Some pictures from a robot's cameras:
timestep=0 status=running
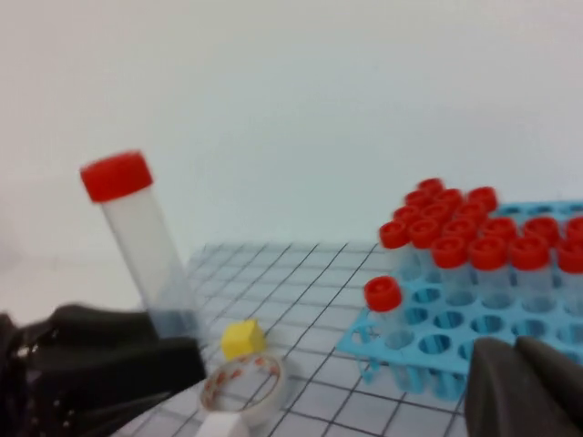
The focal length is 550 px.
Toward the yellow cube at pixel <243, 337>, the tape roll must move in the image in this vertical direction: up.
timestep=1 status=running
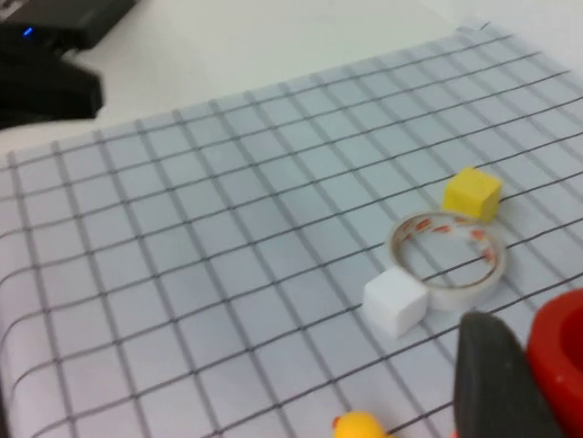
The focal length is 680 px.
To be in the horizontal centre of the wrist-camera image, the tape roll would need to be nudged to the left.
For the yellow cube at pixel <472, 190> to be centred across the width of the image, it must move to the left.
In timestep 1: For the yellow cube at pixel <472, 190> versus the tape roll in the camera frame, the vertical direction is up.
